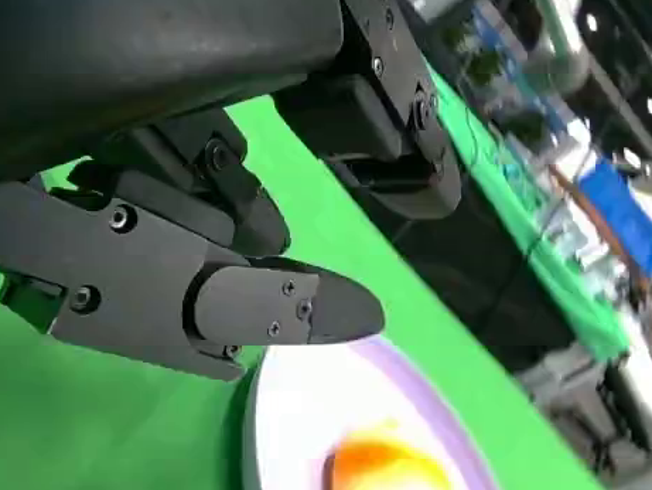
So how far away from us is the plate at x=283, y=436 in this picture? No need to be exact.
That's 24 cm.
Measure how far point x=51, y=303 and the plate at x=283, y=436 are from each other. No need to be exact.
17 cm or so.
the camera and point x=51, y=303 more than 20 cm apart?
No
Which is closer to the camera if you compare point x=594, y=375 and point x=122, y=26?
point x=122, y=26
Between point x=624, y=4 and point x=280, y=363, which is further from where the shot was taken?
I'd go with point x=624, y=4.
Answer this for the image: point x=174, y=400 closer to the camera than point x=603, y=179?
Yes
